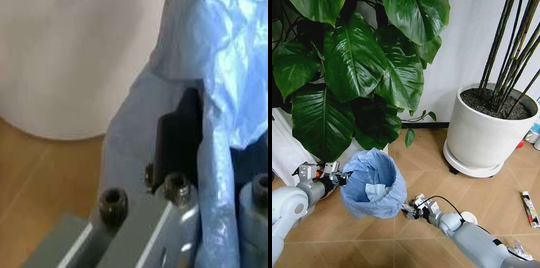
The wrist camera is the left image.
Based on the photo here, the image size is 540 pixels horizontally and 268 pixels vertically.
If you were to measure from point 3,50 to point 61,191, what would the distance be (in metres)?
0.183

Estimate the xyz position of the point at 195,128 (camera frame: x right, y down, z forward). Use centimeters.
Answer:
(2.2, -0.2, 11.0)

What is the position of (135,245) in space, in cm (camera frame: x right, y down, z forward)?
(0.1, 1.9, 7.6)

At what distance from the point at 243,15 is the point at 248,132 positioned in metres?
0.031

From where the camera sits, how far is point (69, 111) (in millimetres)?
404

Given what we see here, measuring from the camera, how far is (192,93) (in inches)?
4.68

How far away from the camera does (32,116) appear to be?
42.3cm

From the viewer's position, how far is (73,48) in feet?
1.020

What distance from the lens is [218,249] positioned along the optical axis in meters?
0.092

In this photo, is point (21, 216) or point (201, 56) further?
point (21, 216)

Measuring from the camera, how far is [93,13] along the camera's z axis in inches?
11.00

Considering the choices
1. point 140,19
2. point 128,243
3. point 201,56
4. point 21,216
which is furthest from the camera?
point 21,216

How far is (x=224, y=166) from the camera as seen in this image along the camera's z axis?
95 mm

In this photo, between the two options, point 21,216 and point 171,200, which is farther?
point 21,216

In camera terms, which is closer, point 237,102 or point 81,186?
point 237,102

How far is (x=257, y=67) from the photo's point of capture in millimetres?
109

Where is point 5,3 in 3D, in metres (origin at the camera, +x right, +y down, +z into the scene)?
(-0.103, -0.080, 0.267)

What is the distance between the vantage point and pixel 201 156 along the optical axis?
0.099 meters

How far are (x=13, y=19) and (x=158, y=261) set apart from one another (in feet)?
0.814

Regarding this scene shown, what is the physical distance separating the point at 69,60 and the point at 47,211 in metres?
0.189

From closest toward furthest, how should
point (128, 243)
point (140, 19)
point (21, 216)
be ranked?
1. point (128, 243)
2. point (140, 19)
3. point (21, 216)

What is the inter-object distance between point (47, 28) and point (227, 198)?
236 mm
